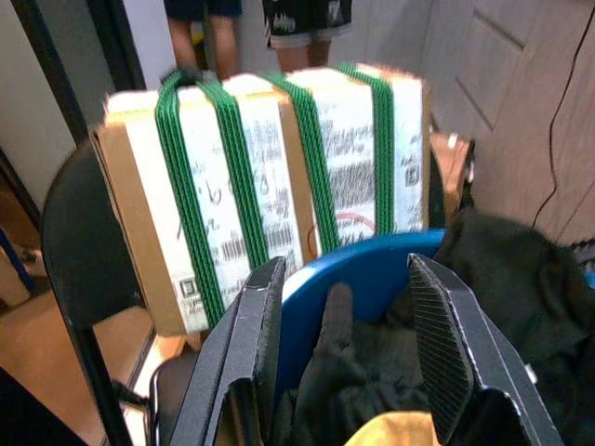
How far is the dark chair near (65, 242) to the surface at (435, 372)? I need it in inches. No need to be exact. 13
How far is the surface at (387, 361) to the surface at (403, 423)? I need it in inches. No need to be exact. 2
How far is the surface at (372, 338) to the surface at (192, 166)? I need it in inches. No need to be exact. 7
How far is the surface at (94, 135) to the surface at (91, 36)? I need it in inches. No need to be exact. 24
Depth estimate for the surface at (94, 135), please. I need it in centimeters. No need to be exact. 23
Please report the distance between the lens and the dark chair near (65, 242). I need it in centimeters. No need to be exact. 32
